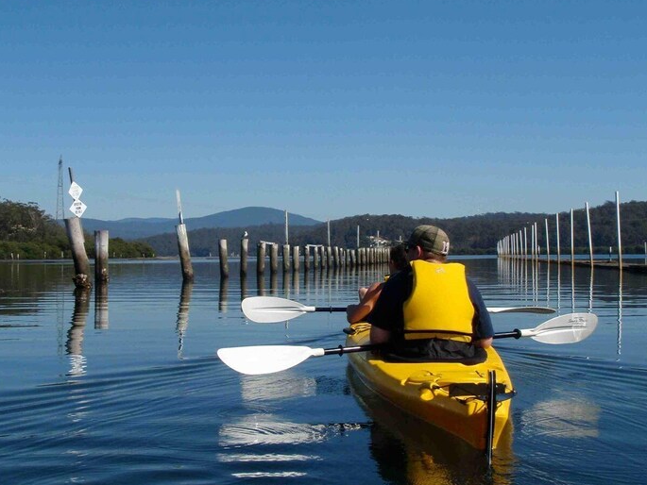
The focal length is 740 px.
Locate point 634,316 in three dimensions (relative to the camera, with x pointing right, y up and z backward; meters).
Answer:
(5.90, -1.41, -14.06)

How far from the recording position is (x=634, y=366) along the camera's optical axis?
823 cm

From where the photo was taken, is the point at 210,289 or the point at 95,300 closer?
the point at 95,300

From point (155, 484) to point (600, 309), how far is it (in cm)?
1325

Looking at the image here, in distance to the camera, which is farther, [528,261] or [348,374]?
[528,261]

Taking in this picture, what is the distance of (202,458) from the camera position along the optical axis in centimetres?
493

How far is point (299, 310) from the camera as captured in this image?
1072 cm

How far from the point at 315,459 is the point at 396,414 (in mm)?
1135

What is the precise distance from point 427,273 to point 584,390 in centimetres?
241

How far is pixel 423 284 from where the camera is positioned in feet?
19.0

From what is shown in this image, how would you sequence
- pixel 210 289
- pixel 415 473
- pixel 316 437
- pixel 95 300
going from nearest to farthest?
pixel 415 473 → pixel 316 437 → pixel 95 300 → pixel 210 289

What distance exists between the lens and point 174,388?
7267 millimetres

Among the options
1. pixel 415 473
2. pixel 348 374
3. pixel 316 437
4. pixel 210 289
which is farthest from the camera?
pixel 210 289

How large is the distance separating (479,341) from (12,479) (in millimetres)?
3594

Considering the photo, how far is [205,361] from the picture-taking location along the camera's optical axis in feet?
28.8

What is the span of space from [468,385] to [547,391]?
8.50 feet

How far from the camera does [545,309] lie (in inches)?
400

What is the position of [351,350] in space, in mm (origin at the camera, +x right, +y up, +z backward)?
(257, -981, -6746)

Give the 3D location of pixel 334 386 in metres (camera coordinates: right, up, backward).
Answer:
(0.12, -1.47, -7.60)

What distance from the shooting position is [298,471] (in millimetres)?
4645

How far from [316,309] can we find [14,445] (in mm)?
6218

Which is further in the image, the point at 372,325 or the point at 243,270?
the point at 243,270

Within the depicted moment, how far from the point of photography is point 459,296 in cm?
585
